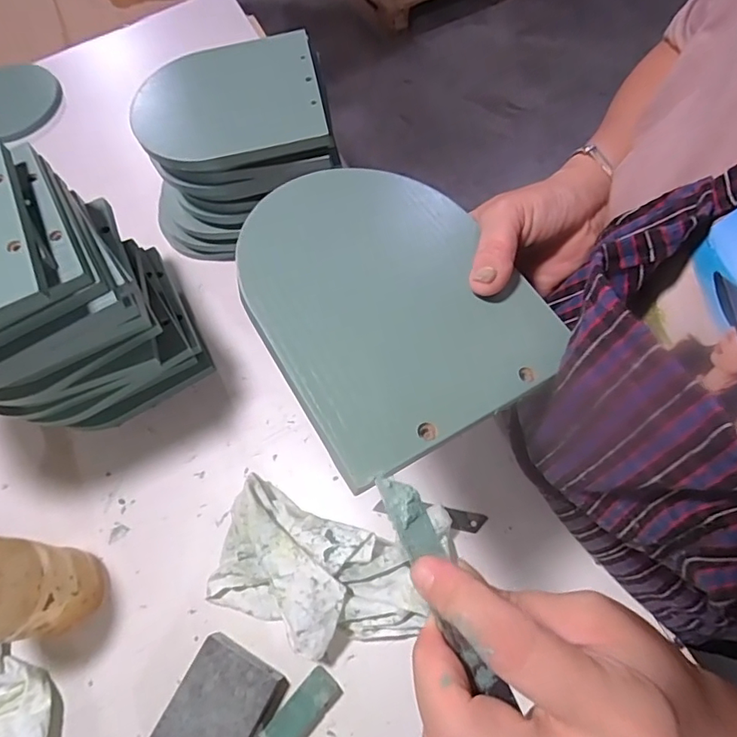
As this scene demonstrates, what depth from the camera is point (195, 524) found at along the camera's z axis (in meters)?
0.48

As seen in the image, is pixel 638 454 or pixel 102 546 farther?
pixel 102 546

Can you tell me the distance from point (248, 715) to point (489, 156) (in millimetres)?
1950

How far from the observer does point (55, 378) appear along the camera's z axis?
447 mm

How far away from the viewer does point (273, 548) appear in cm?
40.3

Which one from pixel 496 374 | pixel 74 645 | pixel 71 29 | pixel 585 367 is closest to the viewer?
pixel 585 367

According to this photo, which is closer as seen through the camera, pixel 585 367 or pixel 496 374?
pixel 585 367

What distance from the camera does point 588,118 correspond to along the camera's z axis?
1.92 meters

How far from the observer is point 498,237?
269 mm

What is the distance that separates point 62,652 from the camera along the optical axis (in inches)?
17.28

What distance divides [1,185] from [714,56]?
0.44 meters

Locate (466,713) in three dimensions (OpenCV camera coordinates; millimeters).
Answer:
(30, 106, 154)

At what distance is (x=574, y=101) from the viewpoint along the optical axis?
78.37 inches

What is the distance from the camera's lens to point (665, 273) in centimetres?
24.6

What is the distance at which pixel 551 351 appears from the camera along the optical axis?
25.5 centimetres

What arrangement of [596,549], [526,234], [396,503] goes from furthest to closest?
[596,549], [526,234], [396,503]

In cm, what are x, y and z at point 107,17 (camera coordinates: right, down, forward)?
(-45.4, -61.1, 87.5)

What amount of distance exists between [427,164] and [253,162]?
162.5 cm

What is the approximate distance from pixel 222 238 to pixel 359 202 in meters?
0.30

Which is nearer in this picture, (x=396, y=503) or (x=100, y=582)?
(x=396, y=503)

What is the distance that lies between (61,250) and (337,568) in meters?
0.31

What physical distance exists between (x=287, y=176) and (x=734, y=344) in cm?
39.2

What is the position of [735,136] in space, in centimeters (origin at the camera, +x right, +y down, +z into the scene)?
(16.7, -10.5, 21.9)
